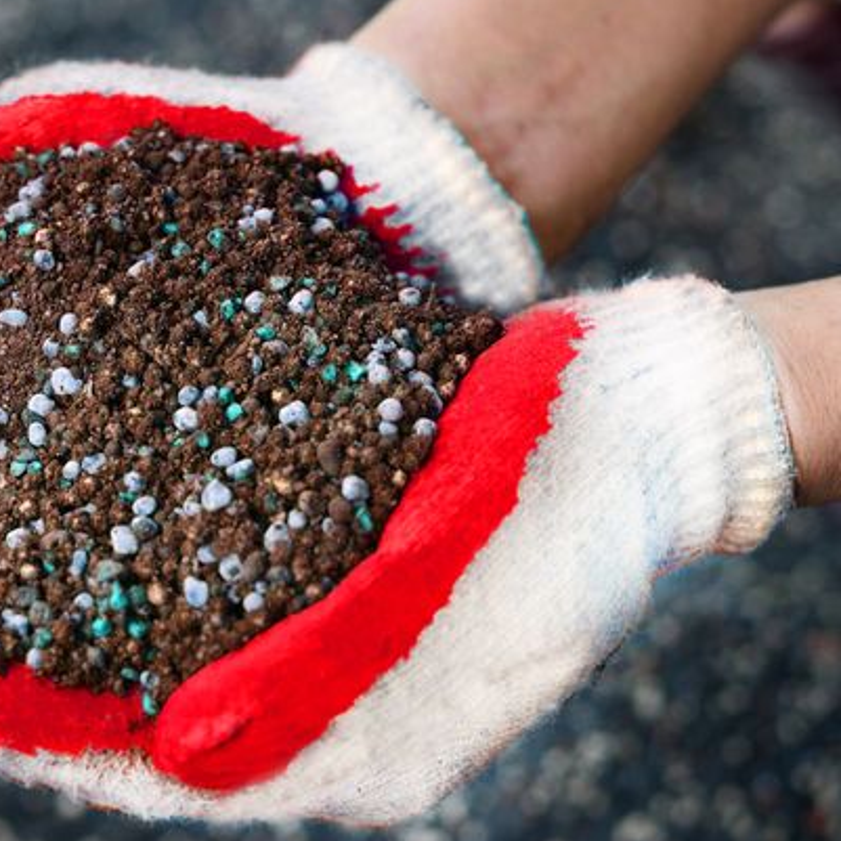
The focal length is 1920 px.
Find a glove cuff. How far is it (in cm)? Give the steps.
Position in the image: (695, 412)
Edges: (644, 282), (747, 550)
Apparent size = √((747 − 644)² + (550 − 282)²) = 287 px
Physical size ≈ 6.1 cm
Distance from the camera = focal length × physical size ÷ apparent size = 1920 × 6.1 ÷ 287 = 40.8 cm
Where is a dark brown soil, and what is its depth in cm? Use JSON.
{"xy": [114, 403], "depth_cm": 40.9}
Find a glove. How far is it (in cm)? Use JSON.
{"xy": [449, 558], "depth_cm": 38.5}
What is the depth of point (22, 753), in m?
0.392
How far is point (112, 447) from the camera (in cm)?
40.1
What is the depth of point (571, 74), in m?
0.502
